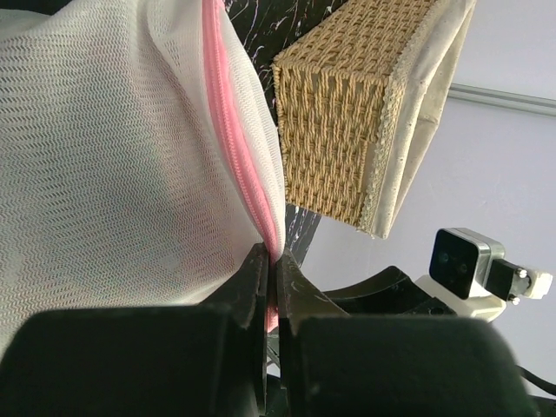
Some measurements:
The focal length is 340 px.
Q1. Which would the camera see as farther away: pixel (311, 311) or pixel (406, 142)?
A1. pixel (406, 142)

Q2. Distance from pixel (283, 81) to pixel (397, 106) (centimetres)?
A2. 14.2

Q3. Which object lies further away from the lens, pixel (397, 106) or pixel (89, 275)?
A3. pixel (397, 106)

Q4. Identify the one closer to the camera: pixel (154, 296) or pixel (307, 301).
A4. pixel (307, 301)

